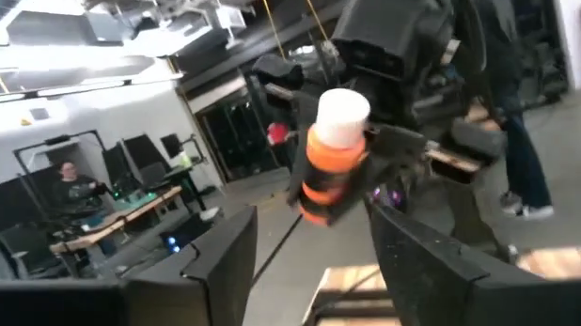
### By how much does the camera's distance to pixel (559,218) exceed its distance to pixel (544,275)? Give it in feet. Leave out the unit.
4.4

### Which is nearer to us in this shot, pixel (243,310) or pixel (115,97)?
pixel (243,310)

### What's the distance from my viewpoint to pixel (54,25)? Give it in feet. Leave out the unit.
10.4

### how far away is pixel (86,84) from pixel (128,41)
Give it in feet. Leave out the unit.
3.0

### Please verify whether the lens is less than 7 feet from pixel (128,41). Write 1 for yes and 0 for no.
0

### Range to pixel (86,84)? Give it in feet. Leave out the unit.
13.5

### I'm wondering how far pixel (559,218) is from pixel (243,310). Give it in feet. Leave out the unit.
8.4

